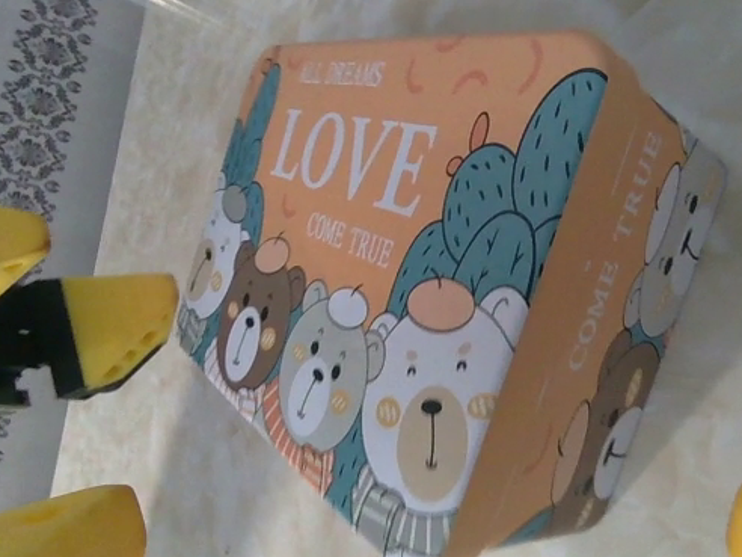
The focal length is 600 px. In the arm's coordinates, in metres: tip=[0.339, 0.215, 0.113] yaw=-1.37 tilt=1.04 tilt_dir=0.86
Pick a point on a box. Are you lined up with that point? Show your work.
Box: pixel (457, 227)
Where the gripper would land if lowered straight down: (701, 495)
Error right in the picture ≈ -0.018 m
Error up in the picture ≈ 0.063 m
Picture right, in the arm's axes = (cos(yaw), sin(yaw)) = (cos(-1.37), sin(-1.37)) = (0.199, -0.980)
Picture up, in the arm's axes = (-sin(yaw), cos(yaw)) = (0.980, 0.199)
Move = error right * picture right + error up * picture up = -0.018 * (0.199, -0.980) + 0.063 * (0.980, 0.199) = (0.058, 0.030) m
Goal = tip + move = (0.339, 0.215) + (0.058, 0.030) = (0.397, 0.245) m
Length of the move = sqrt(0.058^2 + 0.030^2) = 0.065 m
Lined up (within 0.02 m)? 0.065 >= 0.02, so no
